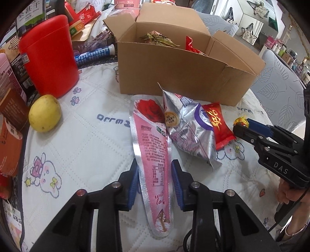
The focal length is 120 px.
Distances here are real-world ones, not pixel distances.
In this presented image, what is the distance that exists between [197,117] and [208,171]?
0.07 metres

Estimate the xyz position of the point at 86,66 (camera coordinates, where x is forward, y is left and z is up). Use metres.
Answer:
(0.222, 0.166, 0.158)

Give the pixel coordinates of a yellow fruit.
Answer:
(45,113)

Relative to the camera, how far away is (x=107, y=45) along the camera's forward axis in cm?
23.4

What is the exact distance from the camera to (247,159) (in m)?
0.15

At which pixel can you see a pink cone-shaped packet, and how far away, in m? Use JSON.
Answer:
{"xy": [153, 139], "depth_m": 0.122}

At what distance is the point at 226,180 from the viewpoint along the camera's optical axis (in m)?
0.13

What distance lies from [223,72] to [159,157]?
5.68 inches

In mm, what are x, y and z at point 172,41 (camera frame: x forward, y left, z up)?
(278, -55, 268)

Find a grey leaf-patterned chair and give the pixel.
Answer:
(279, 87)

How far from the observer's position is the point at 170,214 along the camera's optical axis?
0.10 metres

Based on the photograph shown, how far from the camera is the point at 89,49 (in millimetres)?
222

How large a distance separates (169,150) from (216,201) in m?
0.07

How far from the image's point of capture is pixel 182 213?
0.346 feet

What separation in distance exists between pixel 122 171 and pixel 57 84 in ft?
0.61

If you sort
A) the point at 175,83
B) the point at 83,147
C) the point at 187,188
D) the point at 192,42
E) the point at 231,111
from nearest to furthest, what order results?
1. the point at 187,188
2. the point at 83,147
3. the point at 175,83
4. the point at 231,111
5. the point at 192,42

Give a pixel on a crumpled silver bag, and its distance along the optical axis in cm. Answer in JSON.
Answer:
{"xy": [186, 126], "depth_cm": 12.4}

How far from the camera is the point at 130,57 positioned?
123 mm

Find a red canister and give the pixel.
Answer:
(46, 56)

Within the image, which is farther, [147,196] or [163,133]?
[163,133]

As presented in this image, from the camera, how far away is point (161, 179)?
11.0 centimetres

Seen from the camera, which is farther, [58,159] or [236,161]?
[236,161]

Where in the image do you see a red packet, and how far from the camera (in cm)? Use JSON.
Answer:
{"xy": [219, 124], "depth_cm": 14.4}
